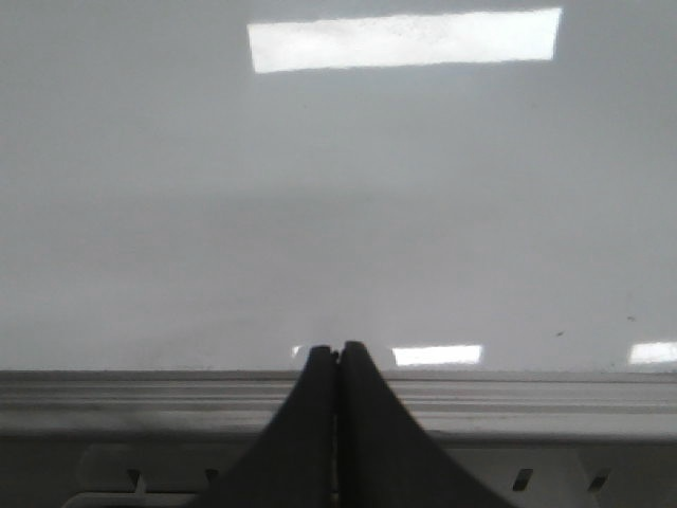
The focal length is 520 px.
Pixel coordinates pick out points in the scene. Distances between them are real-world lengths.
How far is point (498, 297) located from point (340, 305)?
0.055 metres

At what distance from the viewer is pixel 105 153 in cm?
17.5

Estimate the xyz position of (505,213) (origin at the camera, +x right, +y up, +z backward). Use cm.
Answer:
(5.6, 1.0, -17.8)

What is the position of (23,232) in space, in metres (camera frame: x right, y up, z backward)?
(-0.104, 0.003, -0.171)

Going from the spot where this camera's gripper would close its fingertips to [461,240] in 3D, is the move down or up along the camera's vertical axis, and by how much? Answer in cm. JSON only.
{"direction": "up", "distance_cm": 3.2}

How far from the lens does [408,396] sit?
0.156 metres

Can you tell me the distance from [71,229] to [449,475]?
5.98 inches

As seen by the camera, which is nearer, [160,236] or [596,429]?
[596,429]

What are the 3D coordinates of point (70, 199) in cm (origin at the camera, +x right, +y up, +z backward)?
(-9.0, 1.4, -17.3)

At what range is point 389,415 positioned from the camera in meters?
0.084

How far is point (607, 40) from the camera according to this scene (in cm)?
18.0

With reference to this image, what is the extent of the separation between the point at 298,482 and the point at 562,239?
145 millimetres

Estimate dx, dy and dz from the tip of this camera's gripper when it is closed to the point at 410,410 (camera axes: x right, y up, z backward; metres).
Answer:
(0.020, -0.018, -0.036)

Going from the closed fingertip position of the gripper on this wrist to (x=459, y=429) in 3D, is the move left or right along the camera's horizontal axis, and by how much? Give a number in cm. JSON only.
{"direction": "right", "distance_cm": 3.3}

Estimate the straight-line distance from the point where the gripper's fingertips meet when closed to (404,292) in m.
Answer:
0.063

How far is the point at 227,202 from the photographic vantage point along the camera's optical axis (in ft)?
0.569

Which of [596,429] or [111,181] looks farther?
[111,181]

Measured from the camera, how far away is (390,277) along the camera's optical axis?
17.3cm

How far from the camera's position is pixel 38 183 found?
172 mm

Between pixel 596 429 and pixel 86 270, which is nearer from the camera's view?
pixel 596 429

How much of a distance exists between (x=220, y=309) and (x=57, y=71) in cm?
9.6

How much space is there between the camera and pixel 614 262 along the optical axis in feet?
0.602

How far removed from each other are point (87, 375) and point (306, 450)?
4.70 inches

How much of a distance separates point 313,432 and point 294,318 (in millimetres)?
95

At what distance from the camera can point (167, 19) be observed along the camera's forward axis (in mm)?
177
